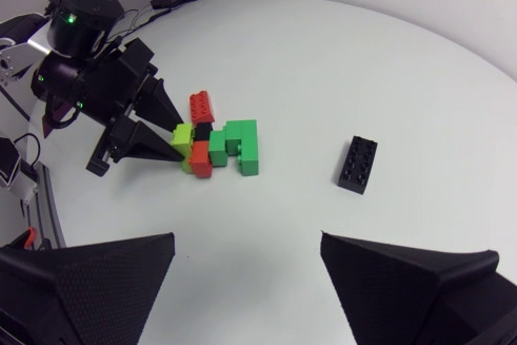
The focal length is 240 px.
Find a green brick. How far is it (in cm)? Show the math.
Pixel: (216, 138)
Edge pixels: (217, 131), (217, 166)
Size in pixels = 166 - 131 = 35 px
Real size ~ 4.4 cm
Depth = focal length * real size / size in pixels = 240 * 4.4 / 35 = 30.2 cm
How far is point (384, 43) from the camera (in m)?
0.378
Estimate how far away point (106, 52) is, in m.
0.183
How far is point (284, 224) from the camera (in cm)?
25.1
